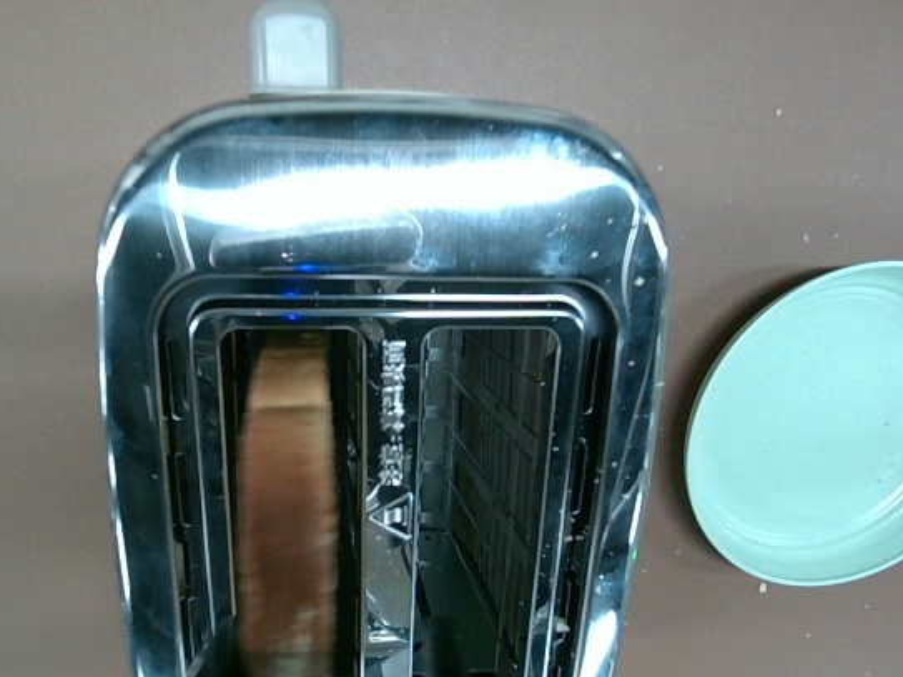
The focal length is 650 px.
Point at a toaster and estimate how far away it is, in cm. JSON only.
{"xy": [469, 245], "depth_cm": 15.9}
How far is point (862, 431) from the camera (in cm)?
39.2
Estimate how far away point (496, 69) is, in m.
0.318
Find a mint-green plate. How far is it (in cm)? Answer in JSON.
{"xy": [795, 439], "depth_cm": 39.0}
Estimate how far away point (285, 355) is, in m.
0.167
